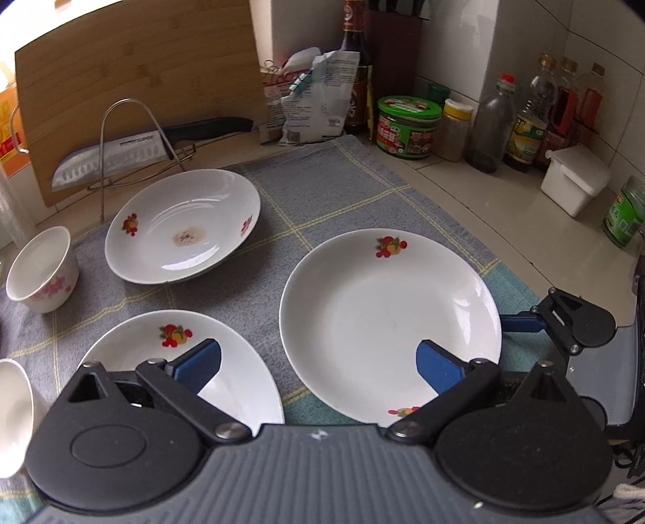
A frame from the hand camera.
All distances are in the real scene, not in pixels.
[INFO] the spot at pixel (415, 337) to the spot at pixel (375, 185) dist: 22.0 cm
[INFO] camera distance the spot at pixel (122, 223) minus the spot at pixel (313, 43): -13.2 cm
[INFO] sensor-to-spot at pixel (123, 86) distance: 27.2 cm
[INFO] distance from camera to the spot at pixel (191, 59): 30.3 cm
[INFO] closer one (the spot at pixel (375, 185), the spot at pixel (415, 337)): the spot at pixel (415, 337)
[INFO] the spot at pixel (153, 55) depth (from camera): 27.3 cm
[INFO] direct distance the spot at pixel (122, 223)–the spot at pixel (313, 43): 43.3 cm
